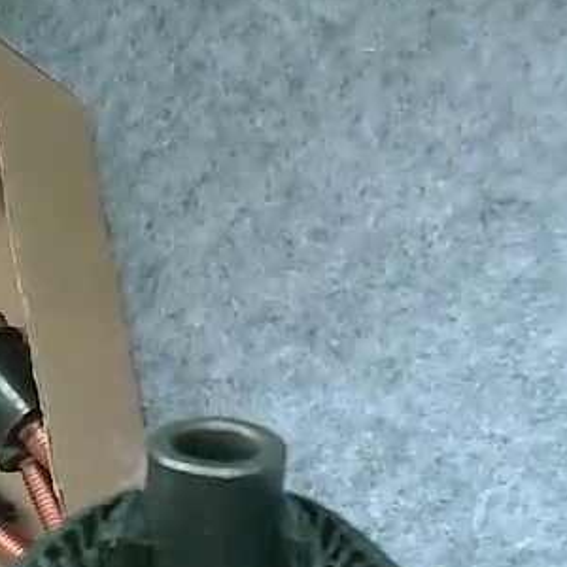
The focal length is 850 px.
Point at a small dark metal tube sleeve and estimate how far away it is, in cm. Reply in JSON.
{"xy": [220, 494], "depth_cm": 10.7}
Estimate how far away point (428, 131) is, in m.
0.216
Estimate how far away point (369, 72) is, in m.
0.225
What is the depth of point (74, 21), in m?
0.267
